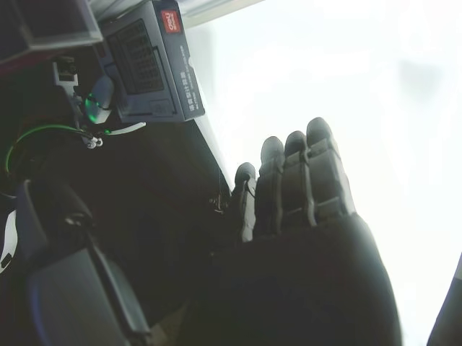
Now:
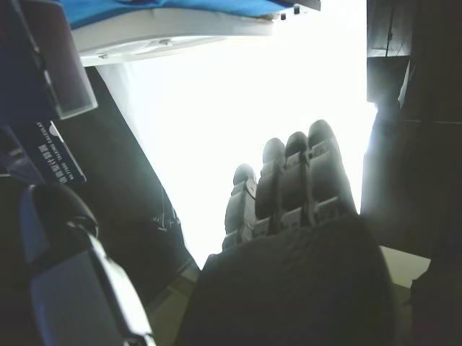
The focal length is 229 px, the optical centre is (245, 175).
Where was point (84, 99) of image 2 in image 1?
[73, 20]
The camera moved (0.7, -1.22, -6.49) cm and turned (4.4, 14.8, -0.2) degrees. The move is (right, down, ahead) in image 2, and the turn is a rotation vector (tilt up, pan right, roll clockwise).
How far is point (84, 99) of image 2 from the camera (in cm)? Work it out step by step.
Same point in image 1: (73, 20)
Lens distortion: too large to triangulate
Depth ≈ 14.1 cm
